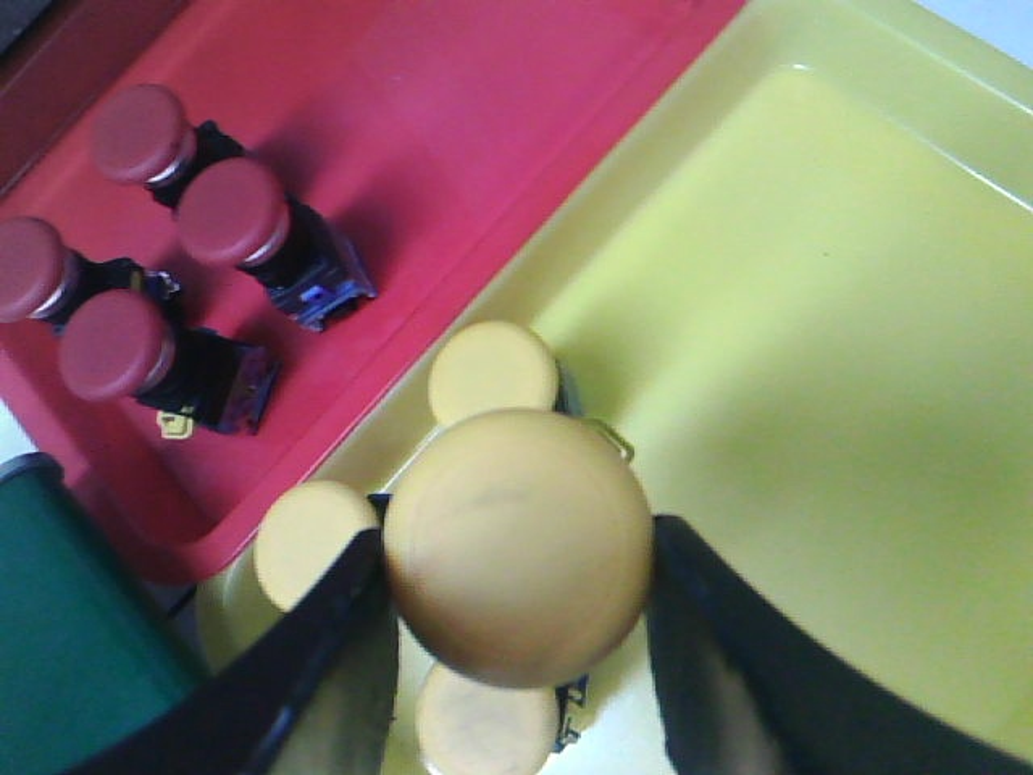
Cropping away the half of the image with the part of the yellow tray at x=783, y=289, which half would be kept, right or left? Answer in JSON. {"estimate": "left"}
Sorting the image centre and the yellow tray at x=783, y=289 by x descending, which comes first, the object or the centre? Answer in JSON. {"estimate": "the object"}
